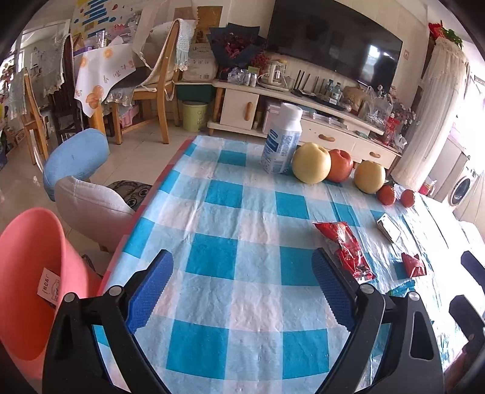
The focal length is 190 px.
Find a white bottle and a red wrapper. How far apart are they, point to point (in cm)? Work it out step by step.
White bottle: pixel (285, 129), depth ≈ 29.5 cm
Red wrapper: pixel (349, 253), depth ≈ 22.0 cm
Offset across the image ≈ 20.8 cm
Depth offset = 29.5 - 22.0 = 7.5 cm
Total distance = √(offset across the image² + depth offset²) = √(20.8² + 7.5²) = 22.1 cm
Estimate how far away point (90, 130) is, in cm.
38.9
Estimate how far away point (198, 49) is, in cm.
107.2
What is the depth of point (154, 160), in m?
1.098
